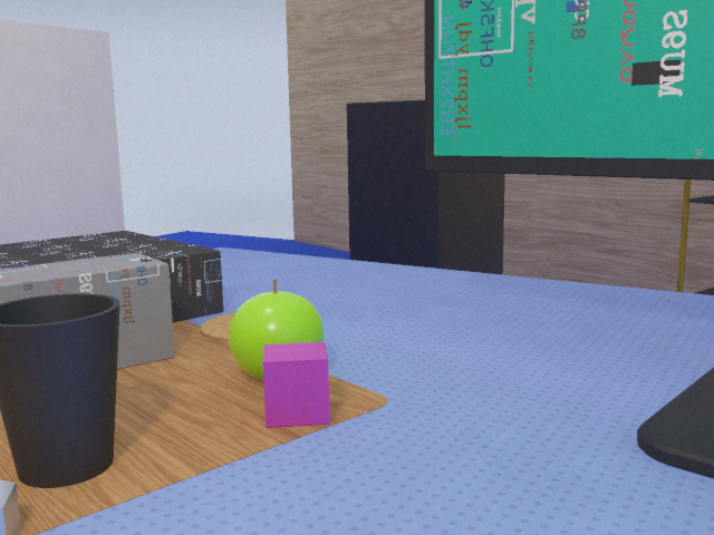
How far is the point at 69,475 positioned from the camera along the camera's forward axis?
35.7 centimetres

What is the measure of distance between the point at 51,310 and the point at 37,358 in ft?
0.203

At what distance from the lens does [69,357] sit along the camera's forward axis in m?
0.341

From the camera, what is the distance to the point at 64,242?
752 millimetres

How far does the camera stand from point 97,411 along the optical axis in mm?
360

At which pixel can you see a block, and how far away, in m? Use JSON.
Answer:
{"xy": [296, 385], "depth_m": 0.420}

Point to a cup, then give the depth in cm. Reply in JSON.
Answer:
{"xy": [55, 383], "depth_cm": 34.1}

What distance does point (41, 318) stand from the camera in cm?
38.9

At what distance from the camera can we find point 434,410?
44.7 cm

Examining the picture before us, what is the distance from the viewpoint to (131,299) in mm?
530

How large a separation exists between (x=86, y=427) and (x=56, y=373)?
0.034m

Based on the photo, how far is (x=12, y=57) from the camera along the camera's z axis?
1.022m

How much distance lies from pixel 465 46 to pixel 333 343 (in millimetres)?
253

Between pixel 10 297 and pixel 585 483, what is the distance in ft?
1.237

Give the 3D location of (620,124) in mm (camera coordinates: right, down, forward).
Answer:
(161, -87, 438)

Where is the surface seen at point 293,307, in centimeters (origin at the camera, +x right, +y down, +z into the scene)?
(-4.2, 2.7, 48.4)
